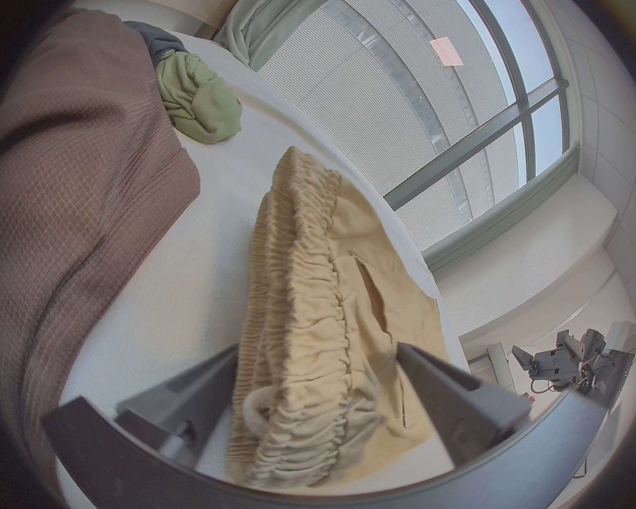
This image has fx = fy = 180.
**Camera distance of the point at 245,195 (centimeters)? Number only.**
13.3

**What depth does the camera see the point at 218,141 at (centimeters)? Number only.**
13.4

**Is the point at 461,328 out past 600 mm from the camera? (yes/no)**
Yes.

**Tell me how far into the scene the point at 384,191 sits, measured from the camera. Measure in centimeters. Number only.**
136.0

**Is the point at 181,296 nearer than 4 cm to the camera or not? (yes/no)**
No.

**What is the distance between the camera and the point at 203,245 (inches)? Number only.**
3.4

